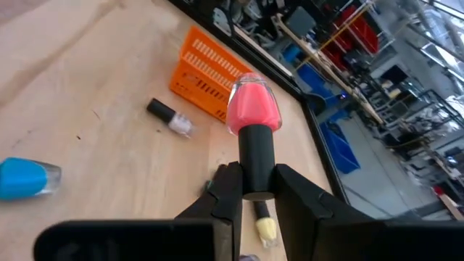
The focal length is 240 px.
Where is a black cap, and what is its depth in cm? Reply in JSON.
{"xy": [156, 108], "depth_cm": 26.5}
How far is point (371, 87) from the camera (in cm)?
491.9
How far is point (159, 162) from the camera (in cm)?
23.8
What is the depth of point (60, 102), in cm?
20.5
